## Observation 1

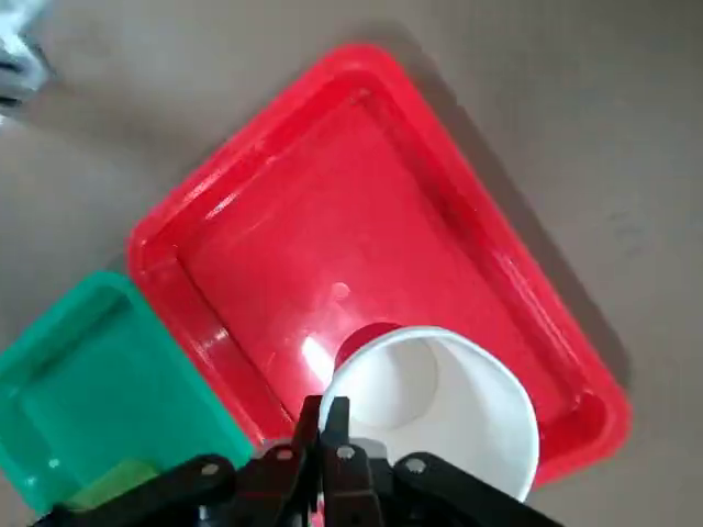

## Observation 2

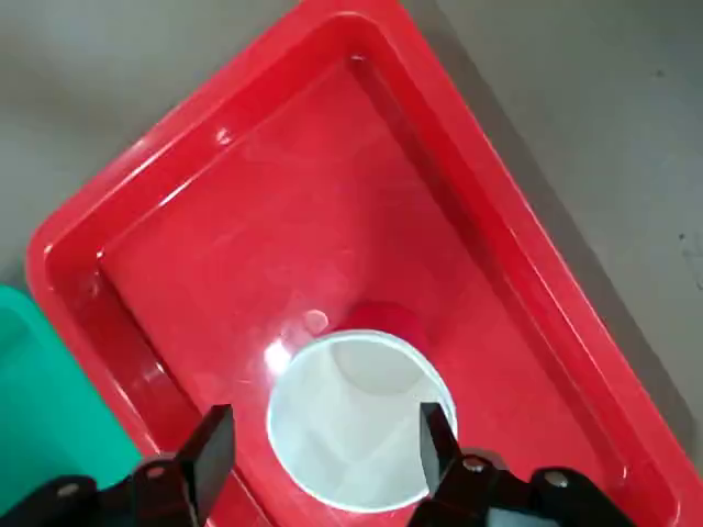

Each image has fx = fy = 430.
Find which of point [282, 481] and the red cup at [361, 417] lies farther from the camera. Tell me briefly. It would be point [282, 481].
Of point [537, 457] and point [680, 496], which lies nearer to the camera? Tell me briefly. point [680, 496]
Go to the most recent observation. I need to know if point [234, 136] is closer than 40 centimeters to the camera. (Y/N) Y
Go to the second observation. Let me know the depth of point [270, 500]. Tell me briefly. Maybe 28.3 centimeters.
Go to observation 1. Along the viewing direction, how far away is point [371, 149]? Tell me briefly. Approximately 29.9 centimeters.
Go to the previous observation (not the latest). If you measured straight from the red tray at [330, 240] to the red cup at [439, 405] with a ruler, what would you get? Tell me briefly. 16.0 centimeters or so.
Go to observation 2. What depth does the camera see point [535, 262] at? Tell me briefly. Roughly 20.3 centimeters from the viewpoint.
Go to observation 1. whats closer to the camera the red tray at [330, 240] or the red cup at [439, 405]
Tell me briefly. The red cup is the nearer one.
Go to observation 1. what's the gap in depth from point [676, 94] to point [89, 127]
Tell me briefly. About 9.1 centimeters further away.
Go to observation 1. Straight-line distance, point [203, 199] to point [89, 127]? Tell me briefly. That's roughly 13.6 centimeters.
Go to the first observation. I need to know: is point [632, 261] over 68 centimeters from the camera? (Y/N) N
